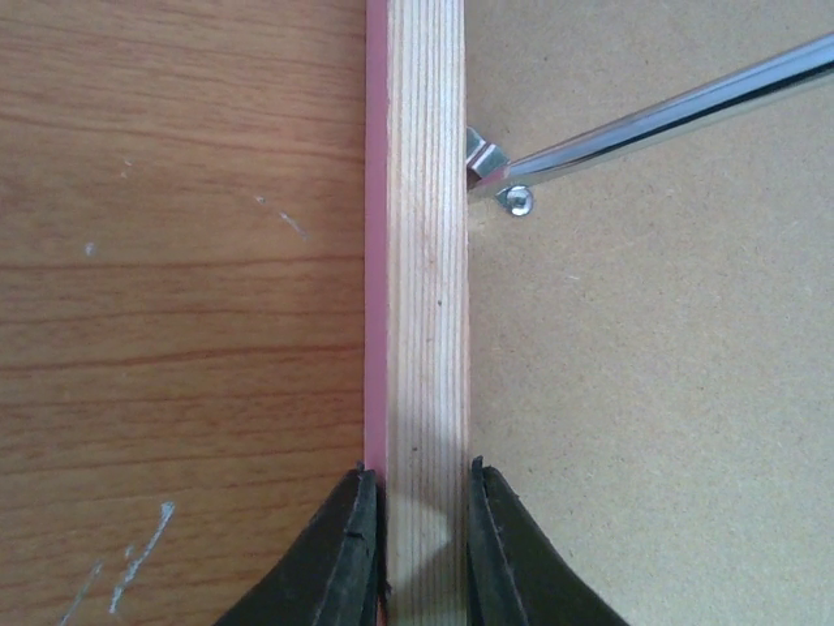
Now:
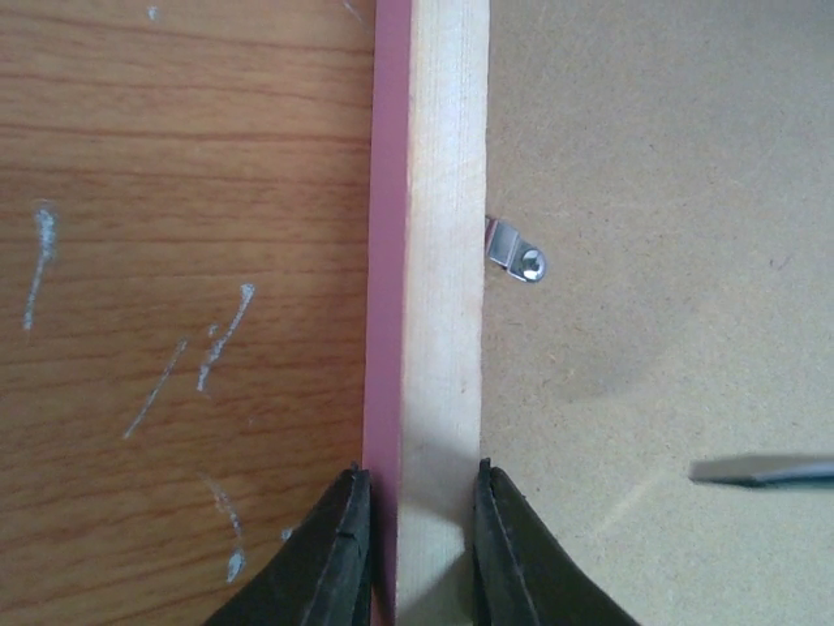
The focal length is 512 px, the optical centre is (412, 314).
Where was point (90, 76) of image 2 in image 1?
[26, 315]
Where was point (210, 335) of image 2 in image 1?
[126, 557]
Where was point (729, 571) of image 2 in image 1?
out of view
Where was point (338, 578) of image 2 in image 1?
on the gripper
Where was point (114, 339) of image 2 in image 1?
[28, 568]
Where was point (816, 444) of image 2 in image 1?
out of view
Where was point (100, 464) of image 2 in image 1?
out of view
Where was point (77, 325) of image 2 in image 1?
out of view
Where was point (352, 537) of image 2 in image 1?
on the gripper
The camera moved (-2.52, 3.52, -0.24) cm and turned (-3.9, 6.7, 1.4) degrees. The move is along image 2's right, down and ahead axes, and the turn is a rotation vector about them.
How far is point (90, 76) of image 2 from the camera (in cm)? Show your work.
In image 1: (26, 315)
Lens distortion: small
With the camera's turn undone = (26, 315) rotated by (3.9, -6.7, -1.4) degrees = (-79, 290)
Shift in y = 290 - 76 = 214 px
Pixels from centre = 290 - 314 = -24 px
Depth = (focal length · move down - pixels from centre · move ahead) / shift = (512 · 3.52 - (-24) · (-0.24)) / 214 = (1802.24 - 5.76) / 214 = 1796.48 / 214 = 8.4 cm
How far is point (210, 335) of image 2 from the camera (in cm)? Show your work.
In image 1: (126, 557)
Lens distortion: small
With the camera's turn undone = (126, 557) rotated by (3.9, -6.7, -1.4) degrees = (58, 540)
Shift in y = 540 - 335 = 205 px
Pixels from centre = 540 - 314 = 226 px
Depth = (focal length · move down - pixels from centre · move ahead) / shift = (512 · 3.52 - 226 · (-0.24)) / 205 = (1802.24 - (-54.24)) / 205 = 1856.48 / 205 = 9.1 cm
